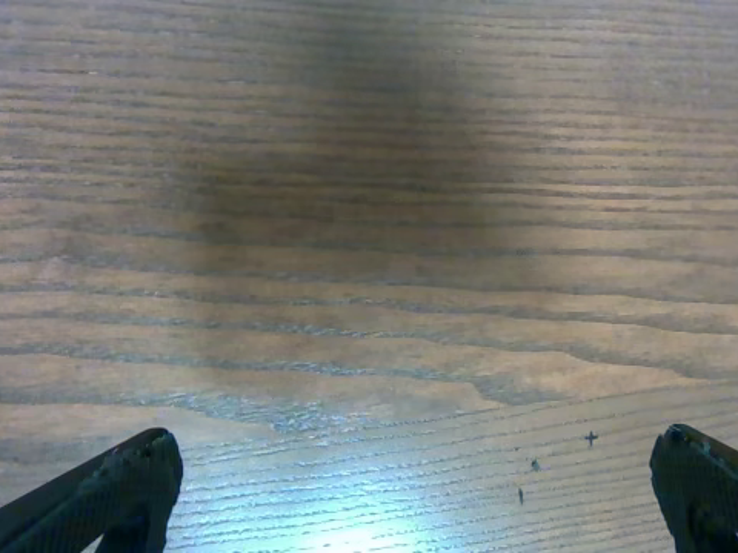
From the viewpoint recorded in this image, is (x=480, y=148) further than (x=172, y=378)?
Yes

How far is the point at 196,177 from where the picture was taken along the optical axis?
0.643 feet

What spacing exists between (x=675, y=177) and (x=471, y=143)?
0.100 meters

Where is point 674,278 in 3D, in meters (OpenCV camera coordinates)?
(0.138, 0.001, 0.213)

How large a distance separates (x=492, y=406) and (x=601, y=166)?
11.7cm

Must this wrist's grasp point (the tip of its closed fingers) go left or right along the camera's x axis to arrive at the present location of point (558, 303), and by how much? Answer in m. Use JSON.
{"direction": "right", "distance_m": 0.072}

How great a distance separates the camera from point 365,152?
204 mm

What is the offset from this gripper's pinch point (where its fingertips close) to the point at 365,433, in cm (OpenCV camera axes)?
(-1.0, 2.7, 9.7)

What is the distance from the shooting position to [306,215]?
0.652 ft

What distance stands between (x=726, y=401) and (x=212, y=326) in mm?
223

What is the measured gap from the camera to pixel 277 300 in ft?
0.637

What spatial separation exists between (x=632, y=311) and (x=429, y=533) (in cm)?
12.7

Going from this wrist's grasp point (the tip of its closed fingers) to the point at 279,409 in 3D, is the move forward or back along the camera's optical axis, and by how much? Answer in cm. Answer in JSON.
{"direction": "forward", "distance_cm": 9.5}

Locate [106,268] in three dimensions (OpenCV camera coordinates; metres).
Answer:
(-0.094, -0.003, 0.189)

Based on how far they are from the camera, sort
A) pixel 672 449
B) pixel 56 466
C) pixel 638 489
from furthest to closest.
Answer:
pixel 638 489
pixel 56 466
pixel 672 449

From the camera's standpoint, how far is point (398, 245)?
201 millimetres

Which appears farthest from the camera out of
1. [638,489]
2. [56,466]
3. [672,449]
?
[638,489]

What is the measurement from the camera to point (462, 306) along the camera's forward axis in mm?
201

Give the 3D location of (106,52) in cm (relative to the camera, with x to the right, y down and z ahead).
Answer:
(-9.8, -8.4, 19.8)

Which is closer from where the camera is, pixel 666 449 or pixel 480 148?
pixel 666 449

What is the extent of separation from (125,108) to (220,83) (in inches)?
1.41

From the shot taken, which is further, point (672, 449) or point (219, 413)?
point (219, 413)

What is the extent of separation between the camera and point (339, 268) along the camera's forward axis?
19.8 cm

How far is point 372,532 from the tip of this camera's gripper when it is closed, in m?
0.113

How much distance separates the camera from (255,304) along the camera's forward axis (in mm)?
193

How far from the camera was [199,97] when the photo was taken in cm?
19.9

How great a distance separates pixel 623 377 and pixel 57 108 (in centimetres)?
24.7
